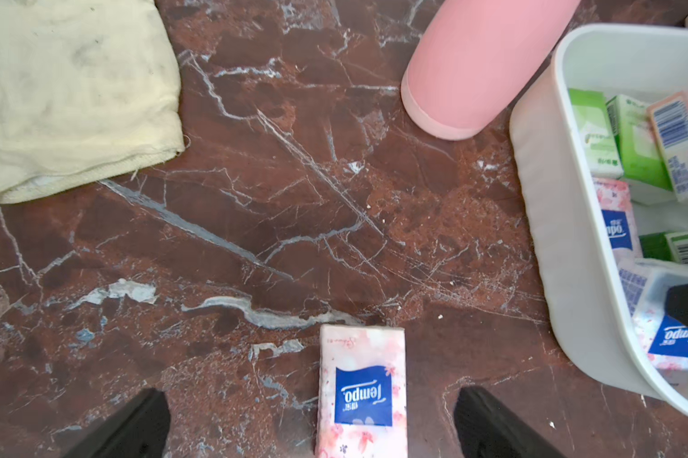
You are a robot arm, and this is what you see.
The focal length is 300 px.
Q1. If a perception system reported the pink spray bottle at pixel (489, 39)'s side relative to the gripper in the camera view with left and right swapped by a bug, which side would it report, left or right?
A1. Left.

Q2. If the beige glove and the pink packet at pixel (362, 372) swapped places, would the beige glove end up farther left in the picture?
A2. No.

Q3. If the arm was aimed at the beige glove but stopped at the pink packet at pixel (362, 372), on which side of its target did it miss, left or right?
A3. Right.

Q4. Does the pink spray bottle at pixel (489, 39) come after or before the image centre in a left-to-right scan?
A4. After.

